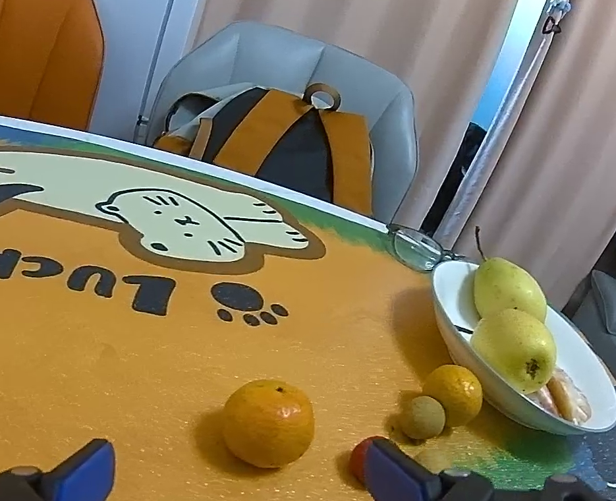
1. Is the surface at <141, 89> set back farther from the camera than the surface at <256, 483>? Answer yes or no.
yes
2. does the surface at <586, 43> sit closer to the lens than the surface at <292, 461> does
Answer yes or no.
no
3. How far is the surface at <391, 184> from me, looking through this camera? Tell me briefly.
Somewhere near 83.6cm.
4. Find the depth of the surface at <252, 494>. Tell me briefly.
Its depth is about 20.0cm.
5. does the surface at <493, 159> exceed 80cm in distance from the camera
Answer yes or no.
yes
